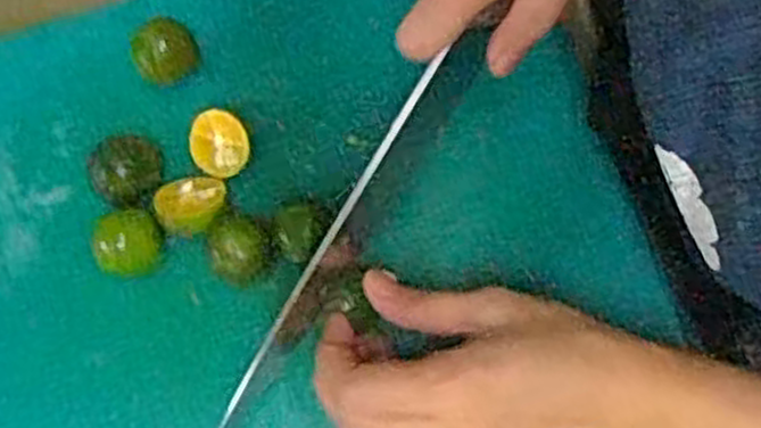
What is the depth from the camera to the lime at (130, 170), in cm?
37.0
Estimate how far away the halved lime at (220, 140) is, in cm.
37.9
